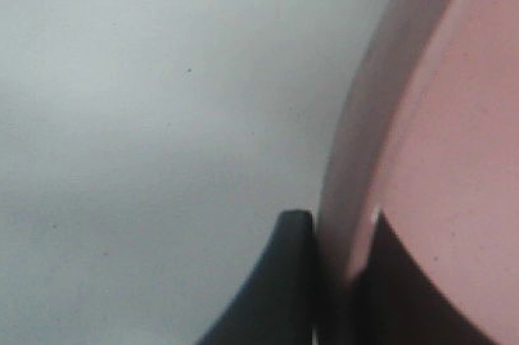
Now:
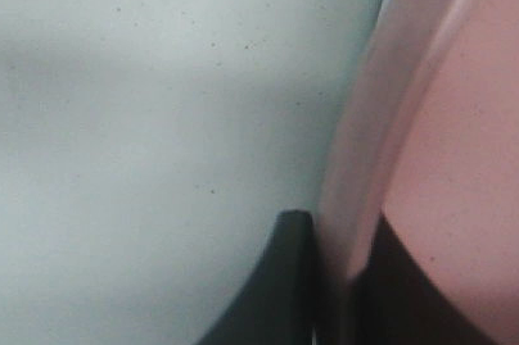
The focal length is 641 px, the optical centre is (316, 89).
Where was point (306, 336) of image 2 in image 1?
on the gripper
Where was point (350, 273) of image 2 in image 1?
on the gripper
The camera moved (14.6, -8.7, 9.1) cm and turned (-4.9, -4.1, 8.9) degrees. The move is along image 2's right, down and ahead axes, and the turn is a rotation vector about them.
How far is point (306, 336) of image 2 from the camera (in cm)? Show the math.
Same point in image 1: it moves with the camera, so can't triangulate
Depth ≈ 7.7 cm
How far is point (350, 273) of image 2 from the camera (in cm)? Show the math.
Same point in image 1: it moves with the camera, so can't triangulate
Depth ≈ 9.2 cm
